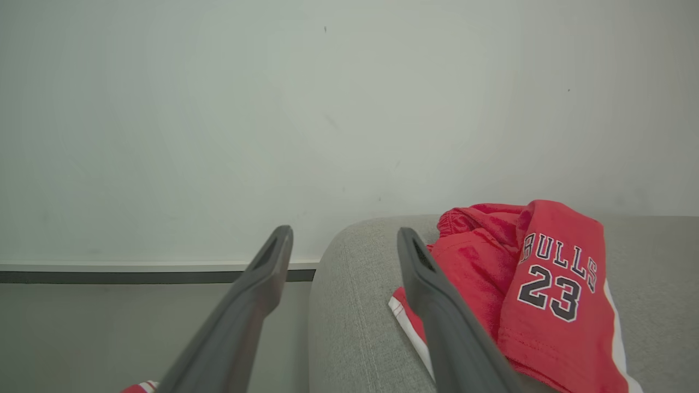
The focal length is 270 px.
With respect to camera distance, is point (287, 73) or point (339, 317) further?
point (287, 73)

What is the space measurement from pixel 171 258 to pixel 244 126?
1.253 ft

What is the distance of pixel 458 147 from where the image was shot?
1.970 feet

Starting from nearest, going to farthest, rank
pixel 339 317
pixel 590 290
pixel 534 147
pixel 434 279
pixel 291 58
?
pixel 434 279 < pixel 590 290 < pixel 339 317 < pixel 291 58 < pixel 534 147

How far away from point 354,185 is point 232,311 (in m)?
0.558

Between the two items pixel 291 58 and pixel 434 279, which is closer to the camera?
pixel 434 279

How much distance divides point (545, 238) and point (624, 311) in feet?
0.385

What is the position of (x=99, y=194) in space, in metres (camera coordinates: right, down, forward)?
(-0.531, -0.050, 0.549)

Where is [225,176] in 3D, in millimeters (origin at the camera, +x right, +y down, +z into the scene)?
(-263, -89, 568)

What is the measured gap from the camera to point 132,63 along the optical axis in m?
0.450

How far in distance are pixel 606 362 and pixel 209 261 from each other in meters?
0.719

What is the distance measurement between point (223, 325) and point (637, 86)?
93.4 cm

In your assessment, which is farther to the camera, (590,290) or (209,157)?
(209,157)

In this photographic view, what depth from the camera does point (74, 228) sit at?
1.895 feet

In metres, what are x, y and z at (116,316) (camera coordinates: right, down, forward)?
(-0.517, 0.221, 0.572)

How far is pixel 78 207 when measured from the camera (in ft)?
1.824

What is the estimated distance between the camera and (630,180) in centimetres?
70.5

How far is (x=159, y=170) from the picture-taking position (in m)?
0.544

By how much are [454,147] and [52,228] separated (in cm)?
92.8

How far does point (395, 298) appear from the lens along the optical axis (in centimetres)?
23.8

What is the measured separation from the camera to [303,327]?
60.9cm

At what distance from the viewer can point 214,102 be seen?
1.634 ft

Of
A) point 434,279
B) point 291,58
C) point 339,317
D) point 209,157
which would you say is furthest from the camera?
point 209,157
